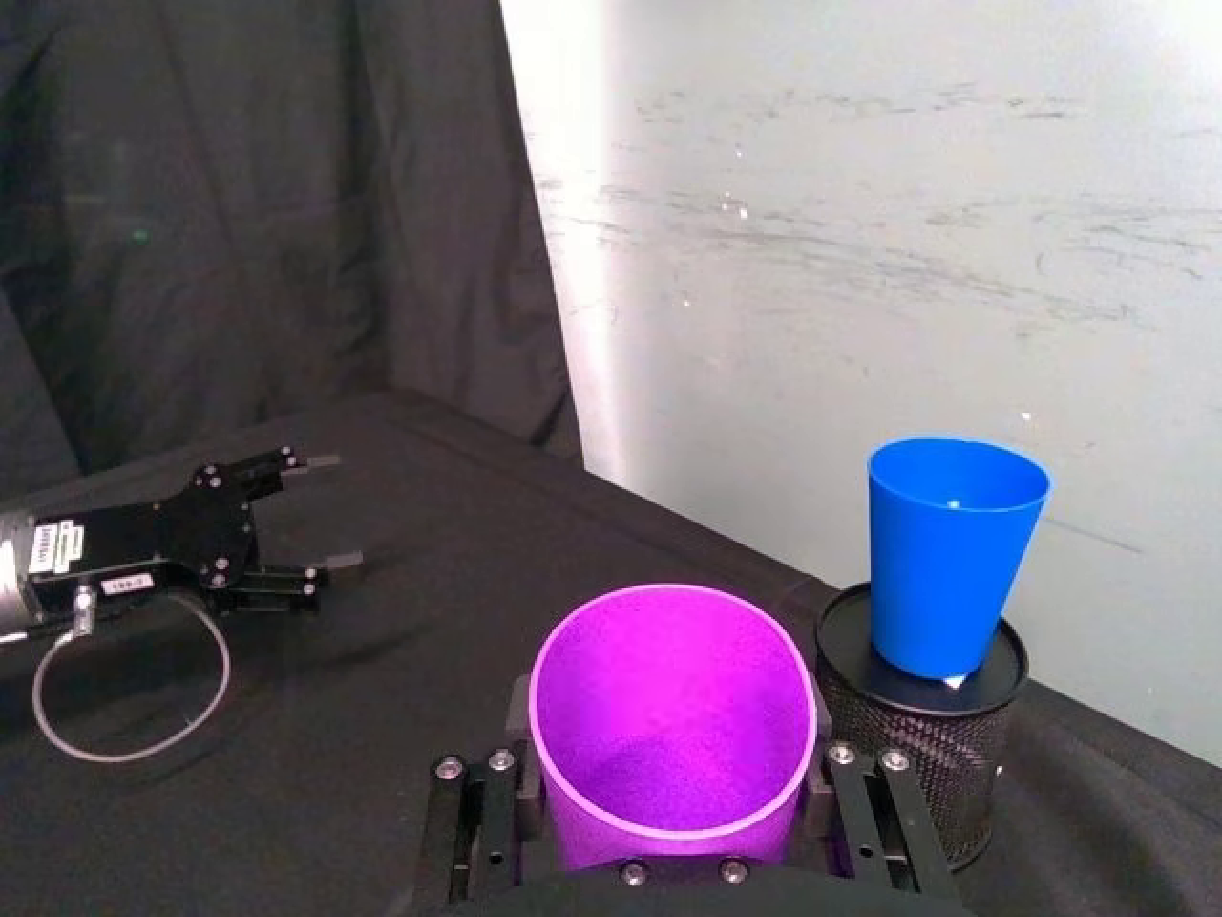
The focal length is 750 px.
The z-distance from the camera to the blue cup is 267 mm.
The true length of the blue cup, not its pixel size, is 93 mm.
